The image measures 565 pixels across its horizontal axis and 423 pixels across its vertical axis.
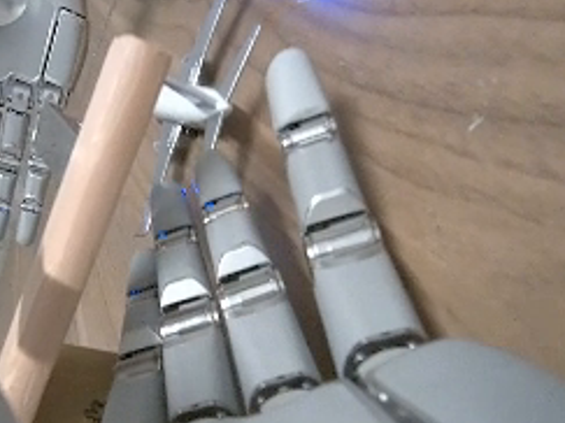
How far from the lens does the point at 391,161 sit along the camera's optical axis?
12.3 cm

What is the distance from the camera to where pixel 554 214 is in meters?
0.096

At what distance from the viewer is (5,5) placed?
0.340 m

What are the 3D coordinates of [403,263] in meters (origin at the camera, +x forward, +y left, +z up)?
(0.111, -0.022, -0.010)

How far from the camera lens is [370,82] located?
0.452ft

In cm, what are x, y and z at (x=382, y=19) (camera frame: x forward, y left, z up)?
(14.2, -2.1, 4.1)

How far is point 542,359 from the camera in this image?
0.088 m

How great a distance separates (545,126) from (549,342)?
0.033 meters

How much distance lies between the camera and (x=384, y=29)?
0.140 metres

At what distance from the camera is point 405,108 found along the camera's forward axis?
127 millimetres

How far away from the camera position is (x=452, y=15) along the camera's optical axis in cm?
12.6

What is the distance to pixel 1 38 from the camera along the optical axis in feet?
1.119

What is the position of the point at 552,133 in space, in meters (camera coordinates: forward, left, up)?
(0.101, -0.041, 0.010)
